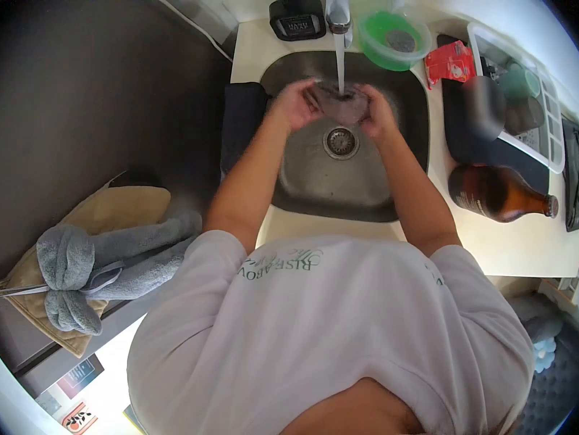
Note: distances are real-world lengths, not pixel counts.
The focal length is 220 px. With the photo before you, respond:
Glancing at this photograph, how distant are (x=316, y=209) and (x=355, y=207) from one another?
4.01 inches

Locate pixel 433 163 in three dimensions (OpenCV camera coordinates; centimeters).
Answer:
(30.0, -11.4, 38.4)

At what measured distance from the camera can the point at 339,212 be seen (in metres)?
0.554

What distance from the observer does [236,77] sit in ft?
1.434

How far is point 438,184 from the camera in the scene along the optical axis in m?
0.388

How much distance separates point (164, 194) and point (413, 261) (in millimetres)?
335

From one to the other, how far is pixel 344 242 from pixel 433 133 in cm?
34.0

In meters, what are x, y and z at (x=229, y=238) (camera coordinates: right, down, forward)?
(-0.074, 0.026, 0.271)

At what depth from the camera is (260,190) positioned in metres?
0.334

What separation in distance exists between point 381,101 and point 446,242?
0.272 m

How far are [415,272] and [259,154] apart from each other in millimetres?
273

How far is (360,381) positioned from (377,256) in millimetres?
124

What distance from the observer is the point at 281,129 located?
37.3 centimetres

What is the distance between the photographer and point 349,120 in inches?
16.25

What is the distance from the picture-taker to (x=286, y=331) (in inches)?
6.23

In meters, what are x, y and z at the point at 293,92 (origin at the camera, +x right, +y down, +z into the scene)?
(0.008, -0.235, 0.372)

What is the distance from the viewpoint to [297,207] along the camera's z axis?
0.583 m

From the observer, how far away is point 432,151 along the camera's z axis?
0.379m
